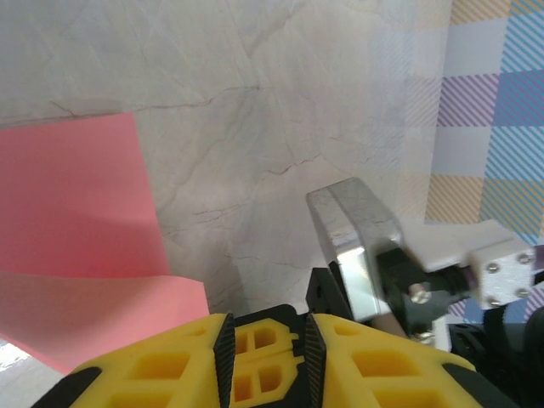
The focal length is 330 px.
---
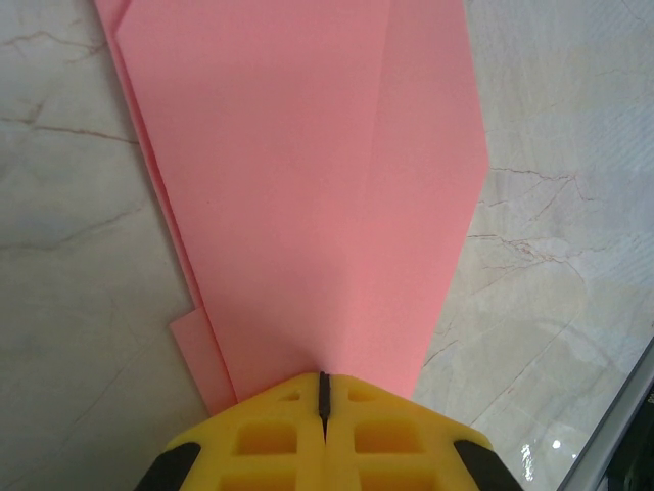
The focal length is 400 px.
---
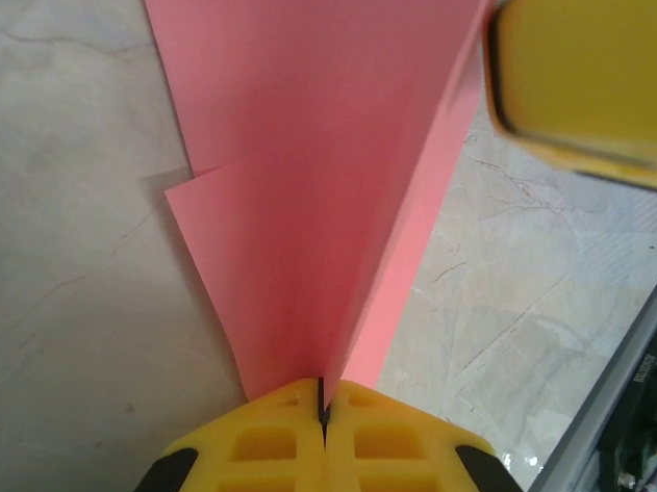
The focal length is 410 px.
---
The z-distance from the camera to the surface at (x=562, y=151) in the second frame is 16.4cm.
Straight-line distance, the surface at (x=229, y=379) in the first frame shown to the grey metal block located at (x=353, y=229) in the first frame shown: 5.8cm.
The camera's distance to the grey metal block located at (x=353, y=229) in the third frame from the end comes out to 10.9cm.
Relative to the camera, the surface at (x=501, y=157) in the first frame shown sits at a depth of 55.8cm.
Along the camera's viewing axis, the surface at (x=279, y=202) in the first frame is 20.8cm out.
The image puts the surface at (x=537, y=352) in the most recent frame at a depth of 19.0cm.
